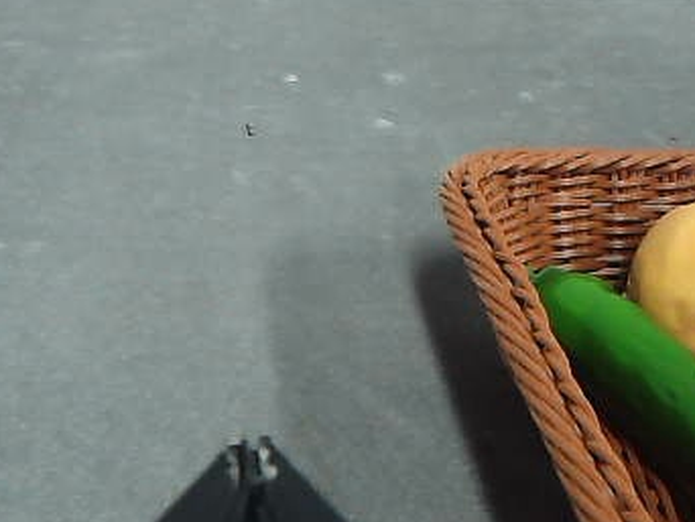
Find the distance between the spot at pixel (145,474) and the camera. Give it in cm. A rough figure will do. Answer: Maybe 28 centimeters.
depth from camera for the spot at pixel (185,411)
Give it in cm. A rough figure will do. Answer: It's about 31 centimeters away.
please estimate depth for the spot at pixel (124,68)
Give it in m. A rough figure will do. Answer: Looks like 0.57 meters.
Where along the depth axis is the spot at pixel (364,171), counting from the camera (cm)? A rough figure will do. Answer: The camera is 47 centimeters from the spot at pixel (364,171).
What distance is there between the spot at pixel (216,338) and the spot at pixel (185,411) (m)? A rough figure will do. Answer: roughly 0.04 meters
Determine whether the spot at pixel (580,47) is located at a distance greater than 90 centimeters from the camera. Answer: no
